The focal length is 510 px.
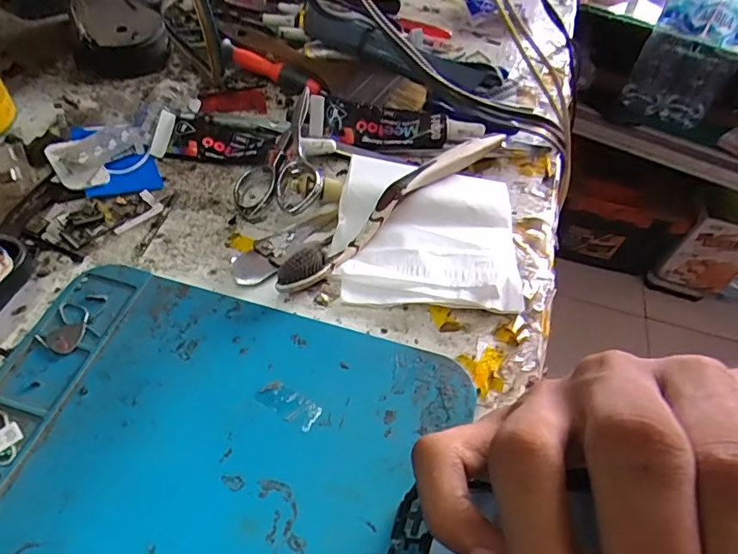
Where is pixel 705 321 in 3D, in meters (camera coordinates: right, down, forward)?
(0.863, 0.114, 1.308)

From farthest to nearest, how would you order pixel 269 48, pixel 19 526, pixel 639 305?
pixel 639 305 → pixel 269 48 → pixel 19 526

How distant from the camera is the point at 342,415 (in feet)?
0.713

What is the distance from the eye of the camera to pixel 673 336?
51.47 inches

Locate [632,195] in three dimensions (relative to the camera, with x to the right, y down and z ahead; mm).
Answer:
(611, -188, 1183)

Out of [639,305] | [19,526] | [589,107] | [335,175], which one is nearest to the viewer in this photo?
[19,526]

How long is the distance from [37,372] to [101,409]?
0.036 meters

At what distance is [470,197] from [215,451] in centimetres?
18.7

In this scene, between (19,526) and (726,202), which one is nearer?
(19,526)

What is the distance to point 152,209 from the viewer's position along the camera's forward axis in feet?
0.925

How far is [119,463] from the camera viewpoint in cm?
19.8

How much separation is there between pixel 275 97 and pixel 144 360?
21.5 cm

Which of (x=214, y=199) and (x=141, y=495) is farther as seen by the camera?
(x=214, y=199)

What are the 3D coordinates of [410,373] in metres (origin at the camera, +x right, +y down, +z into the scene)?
(0.019, 0.044, 0.231)

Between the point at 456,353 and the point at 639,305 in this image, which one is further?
the point at 639,305

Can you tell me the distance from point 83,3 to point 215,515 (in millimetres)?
371

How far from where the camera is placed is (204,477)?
19.7 centimetres

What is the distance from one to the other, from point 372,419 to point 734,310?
1450 millimetres

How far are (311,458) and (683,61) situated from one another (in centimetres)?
106.4

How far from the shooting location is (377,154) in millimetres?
324

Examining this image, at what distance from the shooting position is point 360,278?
259 mm

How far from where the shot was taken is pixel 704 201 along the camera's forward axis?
112.5 centimetres

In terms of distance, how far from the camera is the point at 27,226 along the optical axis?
10.35 inches
